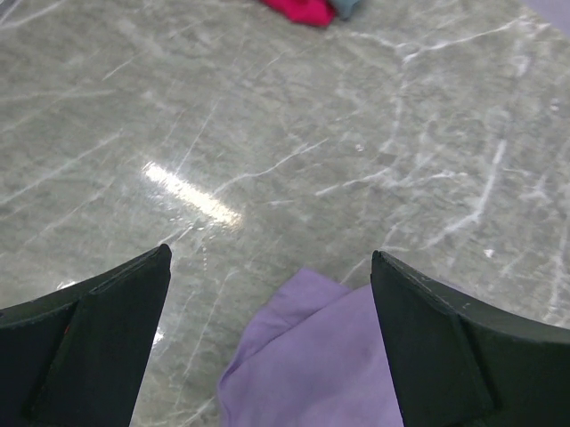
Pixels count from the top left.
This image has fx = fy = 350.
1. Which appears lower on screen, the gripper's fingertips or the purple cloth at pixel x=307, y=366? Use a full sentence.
In the picture, the purple cloth at pixel x=307, y=366 appears lower than the gripper's fingertips.
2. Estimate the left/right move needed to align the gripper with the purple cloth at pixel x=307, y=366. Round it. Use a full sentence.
The lateral shift required before the jaws line up with the purple cloth at pixel x=307, y=366 is 0.03 m to the right.
